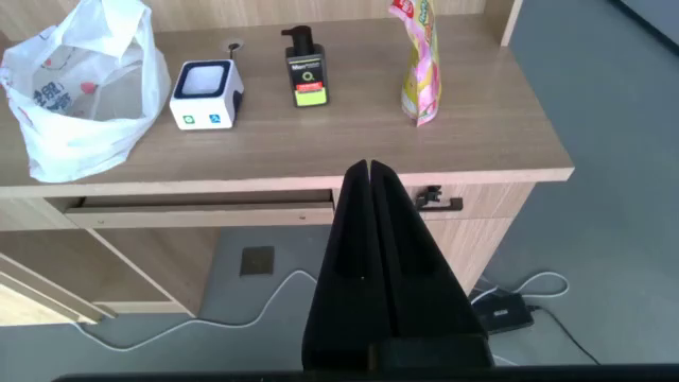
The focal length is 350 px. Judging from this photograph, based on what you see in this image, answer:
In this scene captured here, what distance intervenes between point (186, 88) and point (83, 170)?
0.198 metres

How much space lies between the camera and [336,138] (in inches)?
21.77

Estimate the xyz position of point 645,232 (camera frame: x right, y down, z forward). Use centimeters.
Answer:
(110.0, 15.1, 122.6)

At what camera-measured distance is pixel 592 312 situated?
1087 mm

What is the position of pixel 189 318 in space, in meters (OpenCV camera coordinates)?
(-0.438, 0.375, 1.006)

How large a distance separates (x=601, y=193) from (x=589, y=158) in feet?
0.574

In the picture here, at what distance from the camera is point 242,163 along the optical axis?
521 millimetres

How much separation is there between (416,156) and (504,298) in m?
0.831

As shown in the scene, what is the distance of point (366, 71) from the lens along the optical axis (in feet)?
2.121

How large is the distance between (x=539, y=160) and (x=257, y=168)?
42.5 centimetres

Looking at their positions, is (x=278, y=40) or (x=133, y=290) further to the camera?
(x=133, y=290)

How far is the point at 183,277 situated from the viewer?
1.023 m

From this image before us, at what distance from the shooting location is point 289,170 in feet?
1.671

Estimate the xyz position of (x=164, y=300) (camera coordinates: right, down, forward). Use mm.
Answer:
(-495, 314, 977)

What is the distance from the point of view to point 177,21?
0.736 m

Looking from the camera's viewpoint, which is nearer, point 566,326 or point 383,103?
point 383,103

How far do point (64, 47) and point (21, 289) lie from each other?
0.653 m

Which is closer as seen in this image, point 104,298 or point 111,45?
point 111,45

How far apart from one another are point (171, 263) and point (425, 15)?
0.915m

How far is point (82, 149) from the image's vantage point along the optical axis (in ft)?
1.634

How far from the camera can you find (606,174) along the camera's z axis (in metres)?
1.369
